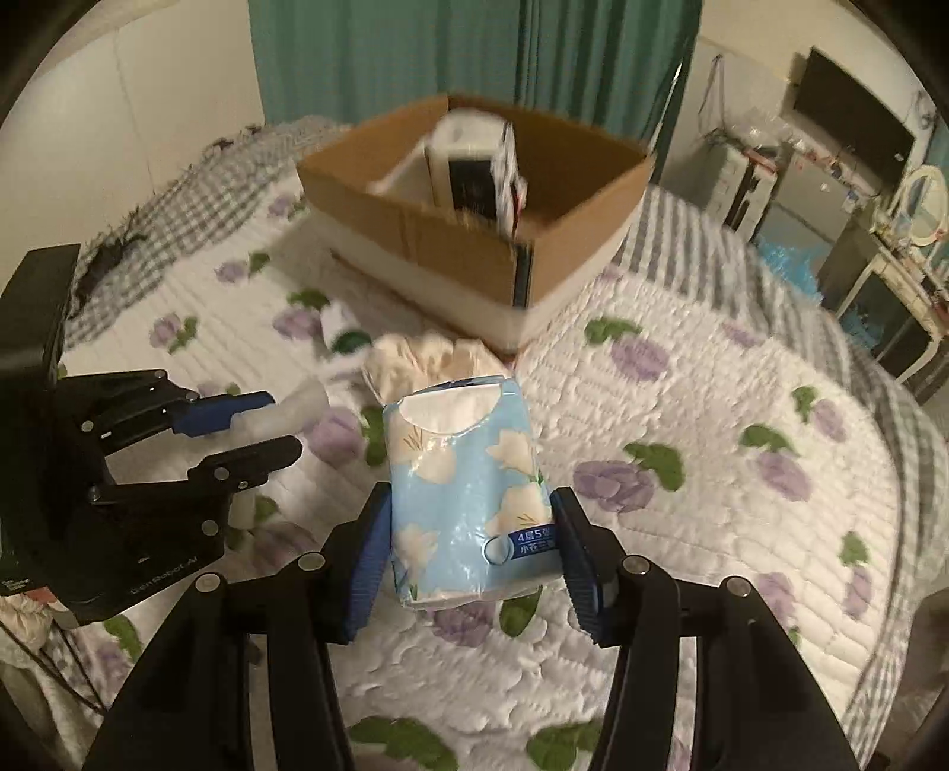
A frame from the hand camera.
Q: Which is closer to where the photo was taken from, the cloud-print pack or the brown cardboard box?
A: the cloud-print pack
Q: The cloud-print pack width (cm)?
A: approx. 4.8 centimeters
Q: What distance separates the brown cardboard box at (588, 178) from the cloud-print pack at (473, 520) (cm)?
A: approx. 30.2 centimeters
